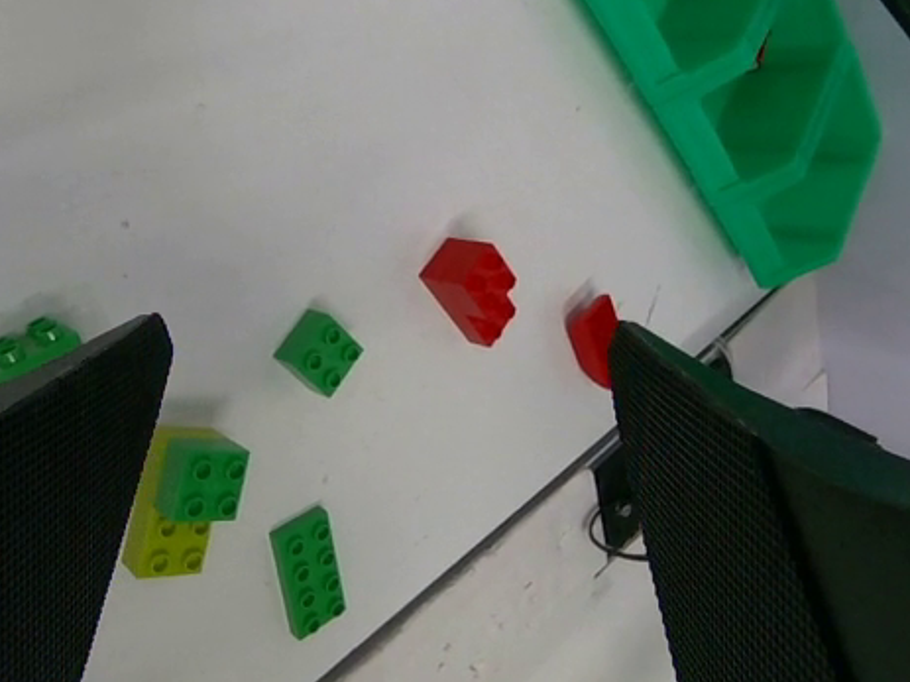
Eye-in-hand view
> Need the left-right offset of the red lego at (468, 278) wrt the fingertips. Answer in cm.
Right 3.3 centimetres.
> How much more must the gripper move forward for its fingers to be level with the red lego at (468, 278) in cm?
17.4 centimetres.
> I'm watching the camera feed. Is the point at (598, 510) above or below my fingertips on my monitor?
Below.
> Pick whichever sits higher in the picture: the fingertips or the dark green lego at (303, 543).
The fingertips.
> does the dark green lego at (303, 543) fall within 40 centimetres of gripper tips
Yes.
